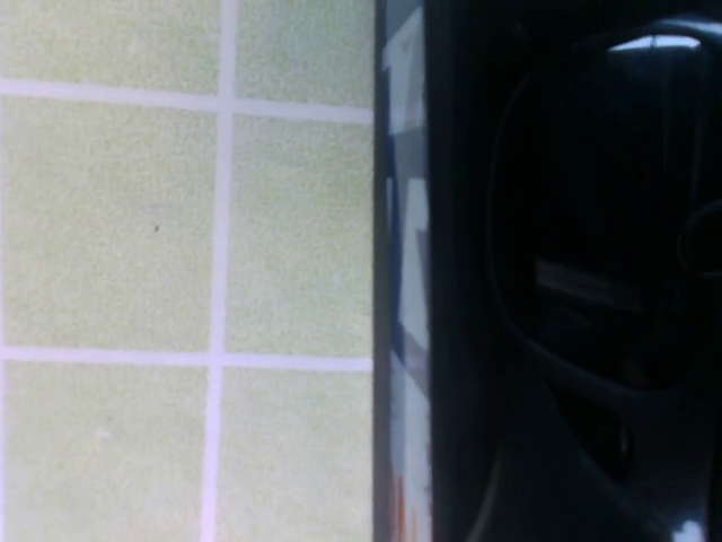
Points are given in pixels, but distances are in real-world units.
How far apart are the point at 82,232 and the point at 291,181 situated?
0.04 m

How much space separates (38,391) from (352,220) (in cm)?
6.8

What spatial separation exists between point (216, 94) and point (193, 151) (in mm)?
11

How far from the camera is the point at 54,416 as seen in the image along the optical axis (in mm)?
130

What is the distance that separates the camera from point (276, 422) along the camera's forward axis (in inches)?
5.35

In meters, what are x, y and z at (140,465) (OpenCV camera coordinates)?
(-0.041, 0.037, 0.134)

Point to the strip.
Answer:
(402, 282)

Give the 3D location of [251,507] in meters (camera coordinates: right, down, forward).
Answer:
(-0.020, 0.046, 0.138)

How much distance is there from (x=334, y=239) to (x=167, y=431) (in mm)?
50

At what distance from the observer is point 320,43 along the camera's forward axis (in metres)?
0.13

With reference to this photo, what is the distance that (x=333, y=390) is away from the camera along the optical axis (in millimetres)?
136

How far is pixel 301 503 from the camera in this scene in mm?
139

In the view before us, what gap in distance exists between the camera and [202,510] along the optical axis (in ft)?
0.45

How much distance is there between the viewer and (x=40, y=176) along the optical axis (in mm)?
123

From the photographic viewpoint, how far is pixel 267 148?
127 mm
